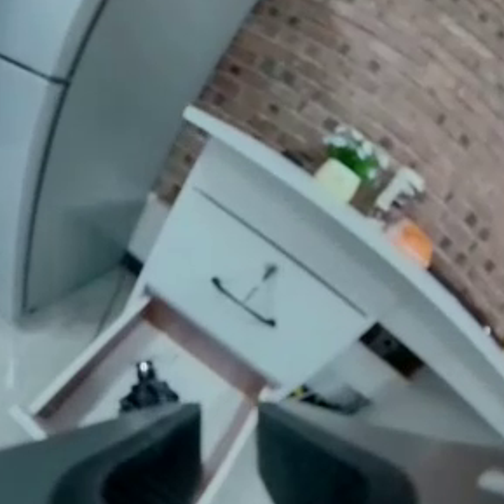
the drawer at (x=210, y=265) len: 0.314 meters
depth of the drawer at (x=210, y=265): 0.376 meters
